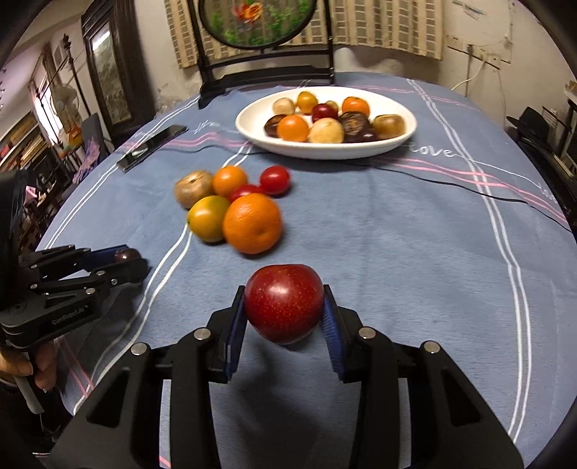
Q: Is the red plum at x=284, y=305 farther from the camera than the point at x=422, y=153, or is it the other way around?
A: The point at x=422, y=153 is further away.
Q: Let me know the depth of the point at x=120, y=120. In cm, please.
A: Around 121.3 centimetres.
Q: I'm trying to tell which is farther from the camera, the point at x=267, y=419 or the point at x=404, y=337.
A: The point at x=404, y=337 sits farther back.
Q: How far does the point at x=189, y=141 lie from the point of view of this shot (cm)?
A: 33.2 centimetres from the camera.
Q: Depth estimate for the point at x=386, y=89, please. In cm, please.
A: It's roughly 39.8 centimetres from the lens.
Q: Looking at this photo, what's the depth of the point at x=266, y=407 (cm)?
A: It's about 9.9 centimetres away.
